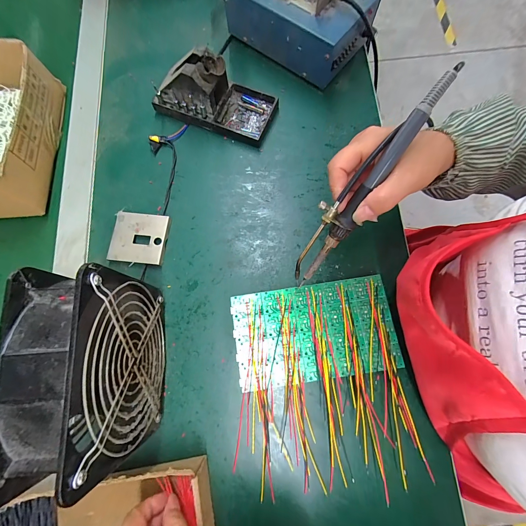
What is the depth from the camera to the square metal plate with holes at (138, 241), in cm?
34.7
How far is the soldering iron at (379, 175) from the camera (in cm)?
24.3
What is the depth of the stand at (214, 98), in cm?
36.3
